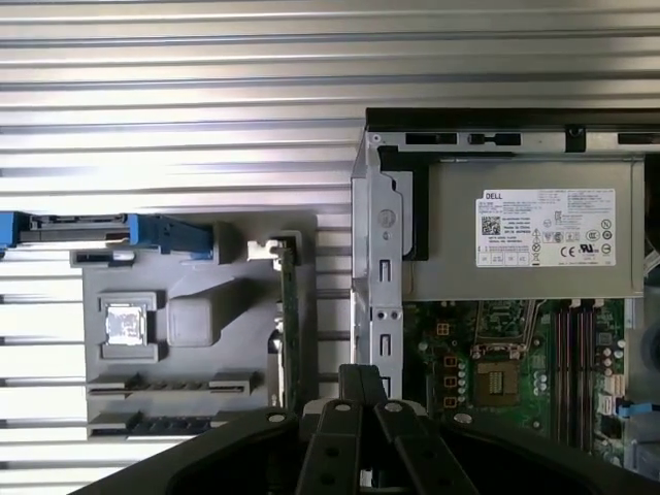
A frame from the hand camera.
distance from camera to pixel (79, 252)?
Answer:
33.8 centimeters
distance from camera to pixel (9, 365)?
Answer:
38.4 centimeters
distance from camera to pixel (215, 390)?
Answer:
35.6 centimeters
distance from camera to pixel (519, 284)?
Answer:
22.3 centimeters
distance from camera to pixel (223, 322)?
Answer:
26.5 centimeters
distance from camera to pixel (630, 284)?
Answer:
22.2 centimeters
